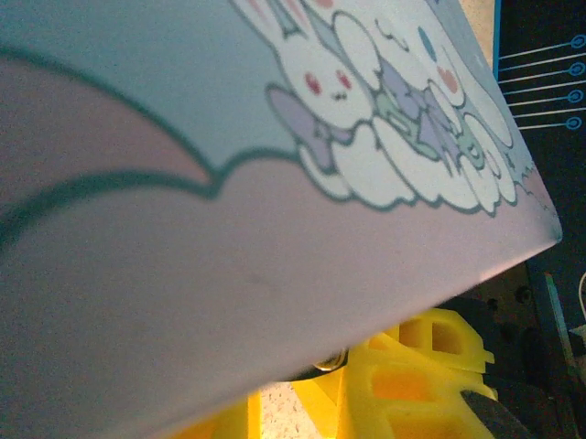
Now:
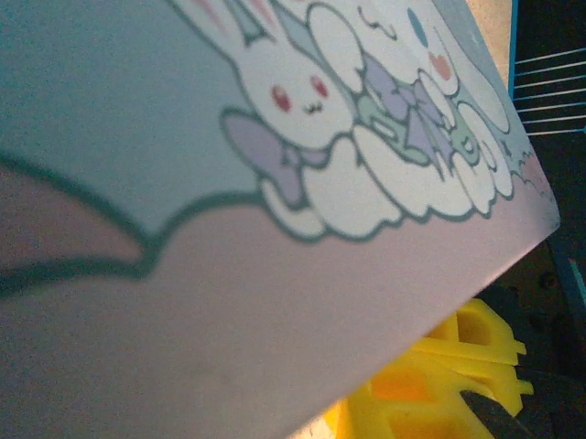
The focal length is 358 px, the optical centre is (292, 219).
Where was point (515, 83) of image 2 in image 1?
[500, 78]
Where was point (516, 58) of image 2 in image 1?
[500, 54]
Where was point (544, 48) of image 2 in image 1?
[528, 43]
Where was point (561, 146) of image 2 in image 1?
[548, 141]
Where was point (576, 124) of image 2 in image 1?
[561, 119]
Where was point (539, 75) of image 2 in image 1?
[524, 70]
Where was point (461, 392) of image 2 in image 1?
on the gripper
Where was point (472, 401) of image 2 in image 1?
on the gripper
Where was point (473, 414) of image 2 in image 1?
on the gripper
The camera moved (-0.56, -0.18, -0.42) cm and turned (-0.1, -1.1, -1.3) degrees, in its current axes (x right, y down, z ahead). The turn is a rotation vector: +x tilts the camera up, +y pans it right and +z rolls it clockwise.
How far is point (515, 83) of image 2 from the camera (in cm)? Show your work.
Match in image 1: (500, 78)
Lens distortion: small
Corrected for the turn = (500, 78) rotated by (0.1, 1.1, 1.3) degrees = (513, 81)
Shift in x = 513 - 515 = -2 px, too small to triangulate
Depth by eye ≈ 55.2 cm
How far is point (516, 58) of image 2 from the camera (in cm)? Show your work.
Match in image 1: (500, 54)
Lens distortion: small
Corrected for the turn = (500, 54) rotated by (0.1, 1.1, 1.3) degrees = (513, 56)
Shift in x = 513 - 516 = -3 px, too small to triangulate
Depth by eye ≈ 54.9 cm
